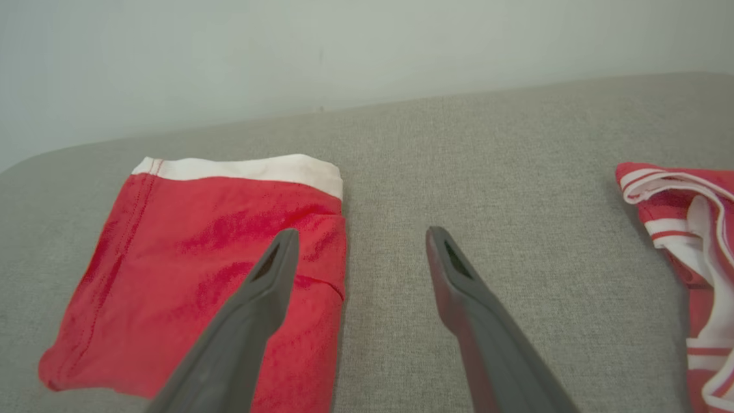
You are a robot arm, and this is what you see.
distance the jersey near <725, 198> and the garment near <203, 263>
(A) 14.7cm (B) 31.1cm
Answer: B
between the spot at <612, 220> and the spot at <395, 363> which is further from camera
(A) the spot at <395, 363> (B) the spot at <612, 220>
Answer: B
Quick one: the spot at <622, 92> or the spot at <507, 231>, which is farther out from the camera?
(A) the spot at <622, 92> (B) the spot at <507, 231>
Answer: A
